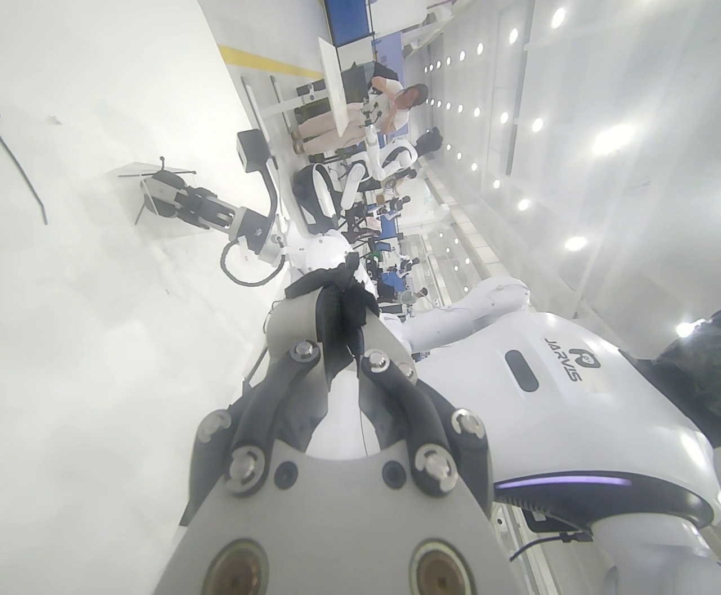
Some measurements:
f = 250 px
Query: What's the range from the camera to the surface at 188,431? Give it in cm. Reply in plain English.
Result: Estimated at 35.7 cm.
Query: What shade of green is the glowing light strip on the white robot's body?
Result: The glowing strip is purple, not green.
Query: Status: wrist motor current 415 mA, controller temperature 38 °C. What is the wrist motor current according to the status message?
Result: The wrist motor current is 415 mA.
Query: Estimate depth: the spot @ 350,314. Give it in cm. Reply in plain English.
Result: That's 12.3 cm.
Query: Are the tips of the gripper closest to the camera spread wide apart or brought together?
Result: The tips of the nearest gripper are brought together.
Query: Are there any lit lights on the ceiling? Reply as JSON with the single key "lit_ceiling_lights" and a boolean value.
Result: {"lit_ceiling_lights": true}
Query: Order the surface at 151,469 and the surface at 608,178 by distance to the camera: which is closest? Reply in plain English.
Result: The surface at 151,469 sits closer.
